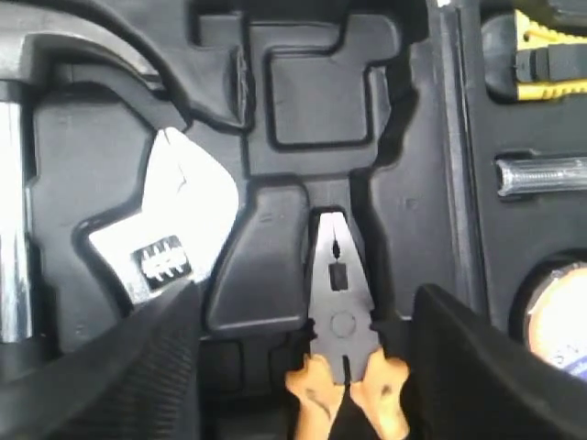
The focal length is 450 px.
I want to know how far the point at column 324, row 27 is from the camera. Use a full sentence. -> The range from the camera to the point at column 324, row 27 is 18.8 centimetres.
What depth does the camera see the point at column 498, row 225 at? Use a full sentence. -> The estimated depth of the point at column 498, row 225 from the camera is 17.0 centimetres.
The point at column 324, row 27 and the point at column 343, row 249: distance? Use a full sentence. -> The point at column 324, row 27 and the point at column 343, row 249 are 9.2 centimetres apart.
Tell me the distance from the viewpoint to the point at column 22, row 166. Use a full sentence. -> The z-distance from the camera to the point at column 22, row 166 is 15.4 centimetres.
If you measured straight from the point at column 372, row 217 to the point at column 22, row 166 with a ruler, what would you get? Use a full sentence. -> A straight line from the point at column 372, row 217 to the point at column 22, row 166 would be 12.2 centimetres long.
How far is the point at column 303, row 401 away from the point at column 498, row 225? Use a full sentence. -> Between the point at column 303, row 401 and the point at column 498, row 225, the distance is 9.6 centimetres.
